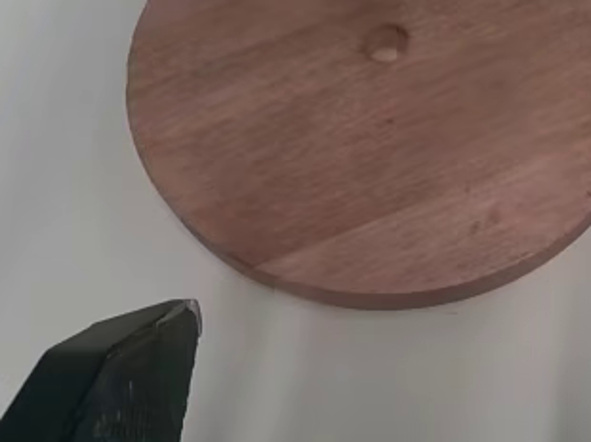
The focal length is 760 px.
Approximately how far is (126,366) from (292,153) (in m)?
0.111

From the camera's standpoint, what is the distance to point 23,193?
209 millimetres

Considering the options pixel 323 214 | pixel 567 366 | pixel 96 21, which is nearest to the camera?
pixel 567 366

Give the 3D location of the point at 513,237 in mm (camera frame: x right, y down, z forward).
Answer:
(49, 4, 166)

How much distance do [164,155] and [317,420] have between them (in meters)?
0.076

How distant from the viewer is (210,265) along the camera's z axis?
0.614 ft

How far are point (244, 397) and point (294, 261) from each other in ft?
0.106

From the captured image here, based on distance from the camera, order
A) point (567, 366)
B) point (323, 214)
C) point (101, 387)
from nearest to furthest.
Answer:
point (101, 387) → point (567, 366) → point (323, 214)

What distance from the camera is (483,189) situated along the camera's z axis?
17.2 cm

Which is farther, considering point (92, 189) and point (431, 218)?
point (92, 189)

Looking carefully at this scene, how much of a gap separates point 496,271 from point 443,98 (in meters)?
0.047

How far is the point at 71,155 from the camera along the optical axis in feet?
0.695

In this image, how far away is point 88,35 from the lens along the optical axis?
0.230 meters

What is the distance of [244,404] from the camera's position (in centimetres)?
16.9

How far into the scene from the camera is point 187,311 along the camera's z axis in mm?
103

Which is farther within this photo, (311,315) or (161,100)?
(161,100)

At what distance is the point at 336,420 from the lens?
0.163 metres

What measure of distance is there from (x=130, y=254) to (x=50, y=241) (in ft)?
0.074

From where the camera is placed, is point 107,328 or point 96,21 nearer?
point 107,328

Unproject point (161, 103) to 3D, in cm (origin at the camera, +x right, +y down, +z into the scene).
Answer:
(-3.4, -3.0, 20.0)

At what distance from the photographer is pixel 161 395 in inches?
3.60

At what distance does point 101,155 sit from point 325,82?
0.063 meters

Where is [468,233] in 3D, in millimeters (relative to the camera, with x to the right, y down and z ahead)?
(39, 3, 168)
